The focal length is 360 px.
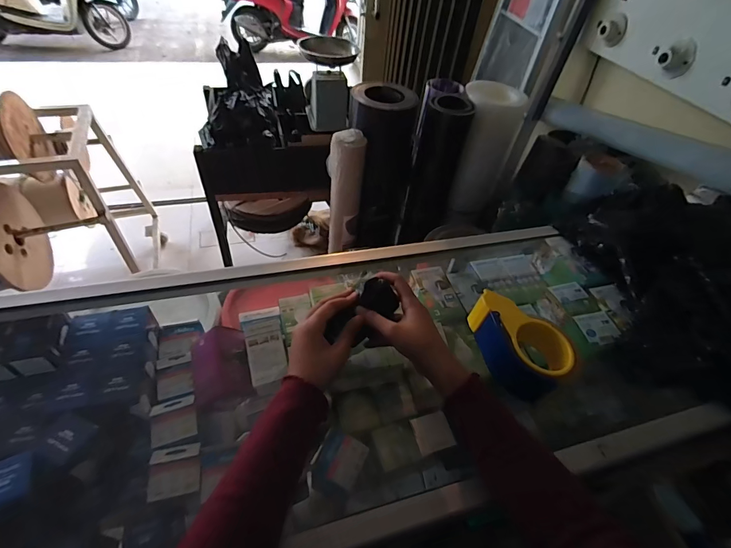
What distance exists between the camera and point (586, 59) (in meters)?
1.544

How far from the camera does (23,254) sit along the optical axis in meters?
1.184

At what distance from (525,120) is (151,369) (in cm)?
188.4

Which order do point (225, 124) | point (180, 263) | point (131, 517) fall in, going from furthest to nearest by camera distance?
point (180, 263)
point (225, 124)
point (131, 517)

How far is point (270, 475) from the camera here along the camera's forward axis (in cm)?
34.2

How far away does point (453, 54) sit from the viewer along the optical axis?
2308 millimetres

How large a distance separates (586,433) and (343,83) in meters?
1.548

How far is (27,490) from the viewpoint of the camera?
414 millimetres

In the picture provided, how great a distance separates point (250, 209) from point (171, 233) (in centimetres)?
67.7

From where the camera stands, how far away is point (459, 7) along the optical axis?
2.132m

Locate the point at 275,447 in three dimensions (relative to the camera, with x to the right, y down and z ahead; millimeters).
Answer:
(-86, 167, 346)

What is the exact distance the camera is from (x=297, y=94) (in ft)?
5.967

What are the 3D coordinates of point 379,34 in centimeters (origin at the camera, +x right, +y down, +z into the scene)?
(8.0, -133.1, 200.6)

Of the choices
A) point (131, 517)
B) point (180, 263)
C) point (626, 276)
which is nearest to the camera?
point (131, 517)

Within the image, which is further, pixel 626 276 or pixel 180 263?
pixel 180 263

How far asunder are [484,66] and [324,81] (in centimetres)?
92.8

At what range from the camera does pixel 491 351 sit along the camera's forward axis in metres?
0.483

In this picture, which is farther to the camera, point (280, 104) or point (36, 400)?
point (280, 104)

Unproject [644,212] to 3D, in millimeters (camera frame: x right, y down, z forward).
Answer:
(490, -108, 635)

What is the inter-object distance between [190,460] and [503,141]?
1.528m

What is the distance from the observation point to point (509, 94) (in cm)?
138.8

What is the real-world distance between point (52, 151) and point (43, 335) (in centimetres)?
112.7
